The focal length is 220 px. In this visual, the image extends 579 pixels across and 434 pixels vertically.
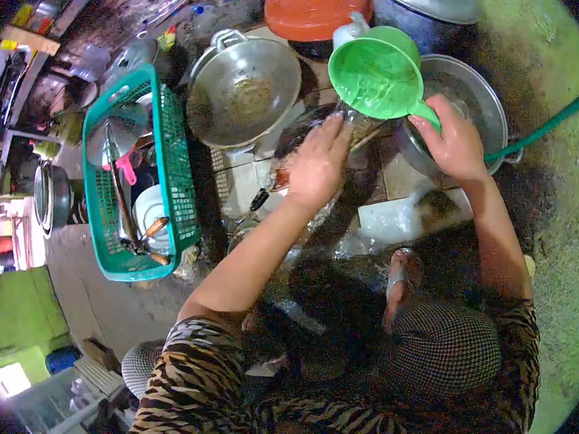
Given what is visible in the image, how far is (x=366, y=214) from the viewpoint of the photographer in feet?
2.19

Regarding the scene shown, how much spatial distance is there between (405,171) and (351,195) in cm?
19.2

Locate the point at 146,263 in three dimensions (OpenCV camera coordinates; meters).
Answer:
(-0.446, 0.146, 0.580)

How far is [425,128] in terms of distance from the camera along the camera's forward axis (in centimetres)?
25.0

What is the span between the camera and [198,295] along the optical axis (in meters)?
0.30

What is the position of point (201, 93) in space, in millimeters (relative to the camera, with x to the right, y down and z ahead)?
(-304, -421, 637)

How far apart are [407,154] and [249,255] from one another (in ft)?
1.91

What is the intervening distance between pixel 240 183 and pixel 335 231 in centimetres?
34.9

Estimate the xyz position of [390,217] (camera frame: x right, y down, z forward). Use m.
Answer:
(0.313, 0.001, 0.644)

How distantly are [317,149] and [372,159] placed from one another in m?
0.39

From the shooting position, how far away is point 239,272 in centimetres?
30.6

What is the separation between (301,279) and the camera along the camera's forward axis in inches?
26.17

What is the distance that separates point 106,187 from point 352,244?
879 millimetres

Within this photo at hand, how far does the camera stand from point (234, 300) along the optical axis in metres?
0.30

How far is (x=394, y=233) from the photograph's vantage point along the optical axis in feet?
2.09

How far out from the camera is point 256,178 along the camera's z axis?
0.73 metres

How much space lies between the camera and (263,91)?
2.180 feet
